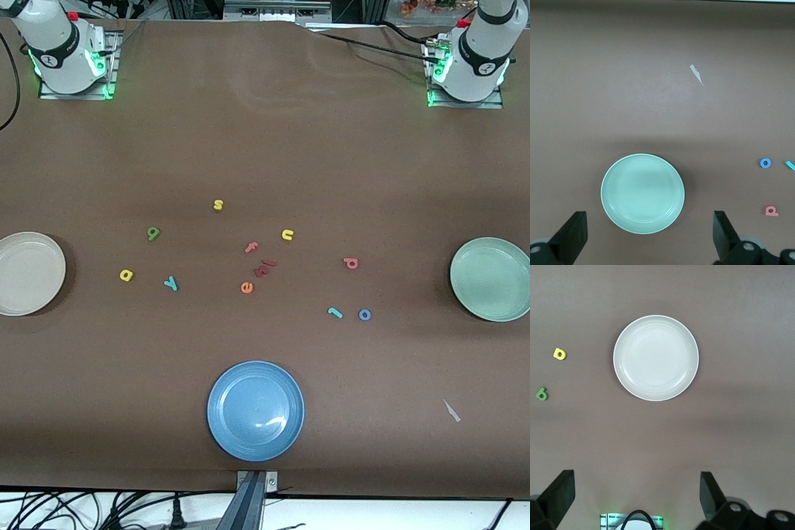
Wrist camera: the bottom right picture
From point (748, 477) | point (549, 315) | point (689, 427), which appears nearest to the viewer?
point (549, 315)

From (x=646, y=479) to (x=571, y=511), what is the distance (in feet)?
0.868

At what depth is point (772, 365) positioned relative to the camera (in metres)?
0.539

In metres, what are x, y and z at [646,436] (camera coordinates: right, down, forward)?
(-0.045, 0.106, 0.580)

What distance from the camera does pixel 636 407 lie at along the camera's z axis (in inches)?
21.82

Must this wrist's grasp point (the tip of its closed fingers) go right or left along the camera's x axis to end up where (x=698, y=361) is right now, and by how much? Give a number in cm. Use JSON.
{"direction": "right", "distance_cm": 10.0}

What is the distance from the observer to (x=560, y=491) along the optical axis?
0.408ft

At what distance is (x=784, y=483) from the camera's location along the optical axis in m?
0.645

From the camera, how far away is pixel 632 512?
0.653 meters

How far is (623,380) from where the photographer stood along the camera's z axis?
20.15 inches

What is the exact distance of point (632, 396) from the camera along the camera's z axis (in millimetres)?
544

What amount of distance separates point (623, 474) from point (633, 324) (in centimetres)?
41.5

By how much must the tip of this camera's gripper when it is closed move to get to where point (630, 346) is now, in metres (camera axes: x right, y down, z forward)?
(-0.057, -0.179, 0.338)

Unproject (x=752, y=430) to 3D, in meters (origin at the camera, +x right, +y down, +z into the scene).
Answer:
(0.243, 0.091, 0.588)

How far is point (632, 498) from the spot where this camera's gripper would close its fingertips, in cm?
54.2

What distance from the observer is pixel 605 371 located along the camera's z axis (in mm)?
522

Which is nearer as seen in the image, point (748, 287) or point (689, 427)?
point (748, 287)

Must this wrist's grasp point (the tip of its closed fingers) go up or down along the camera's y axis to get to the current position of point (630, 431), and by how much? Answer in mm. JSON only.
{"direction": "down", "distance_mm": 33}

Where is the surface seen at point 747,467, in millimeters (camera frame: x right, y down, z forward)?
(245, 202, 623)

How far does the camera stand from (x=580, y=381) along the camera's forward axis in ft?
1.727

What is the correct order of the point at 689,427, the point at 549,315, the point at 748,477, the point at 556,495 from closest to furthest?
the point at 556,495, the point at 549,315, the point at 689,427, the point at 748,477

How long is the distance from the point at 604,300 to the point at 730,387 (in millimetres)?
368

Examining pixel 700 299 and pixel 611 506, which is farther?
pixel 611 506

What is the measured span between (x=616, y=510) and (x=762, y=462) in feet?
1.506

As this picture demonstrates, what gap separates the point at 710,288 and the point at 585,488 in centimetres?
63.3

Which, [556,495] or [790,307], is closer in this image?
[556,495]
